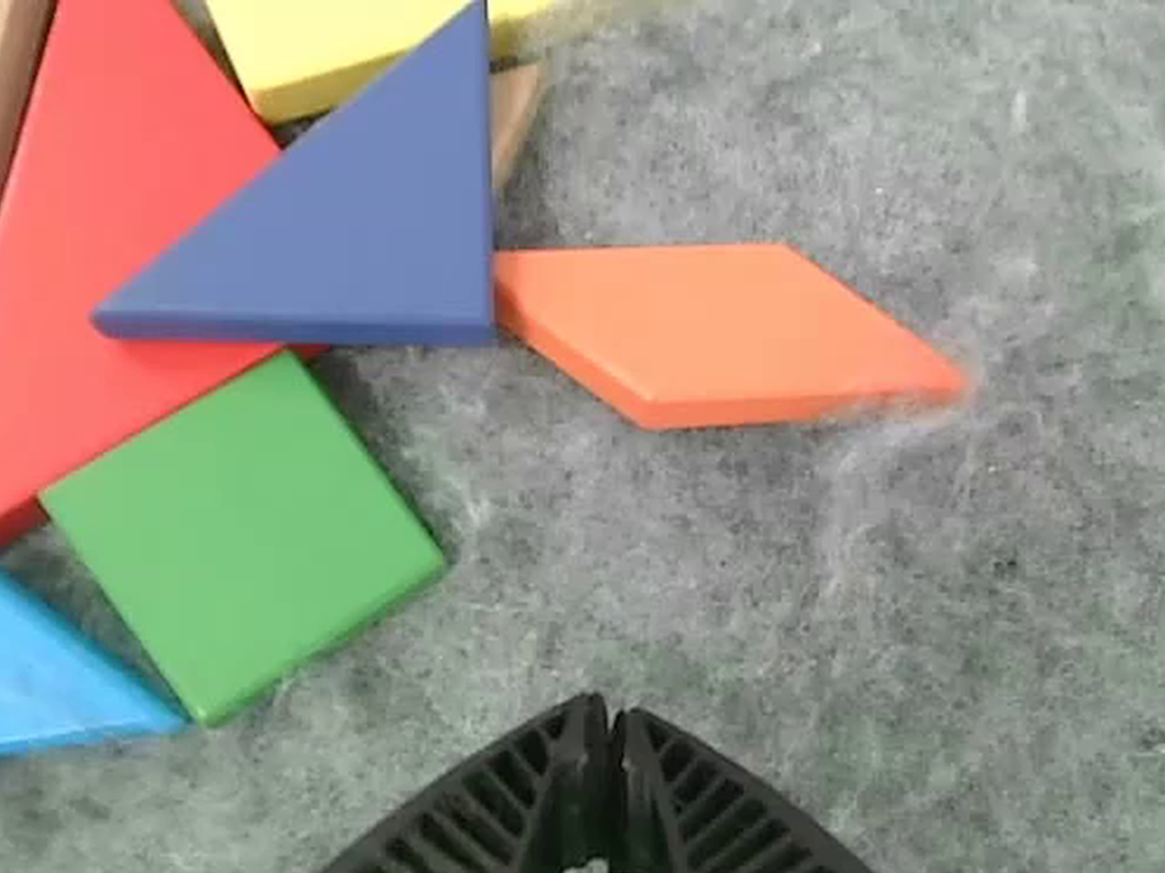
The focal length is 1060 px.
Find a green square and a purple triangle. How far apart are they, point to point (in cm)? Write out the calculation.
Green square: pixel (241, 530), depth ≈ 13.1 cm
Purple triangle: pixel (340, 217), depth ≈ 13.4 cm
Offset in the image plane ≈ 4.1 cm
Depth offset = 13.4 - 13.1 = 0.3 cm
Distance = sqrt(offset in the image plane^2 + depth offset^2) = sqrt(4.1^2 + 0.3^2) = 4.1 cm
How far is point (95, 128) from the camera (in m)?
0.14
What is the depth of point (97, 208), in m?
0.14
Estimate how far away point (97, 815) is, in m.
0.13
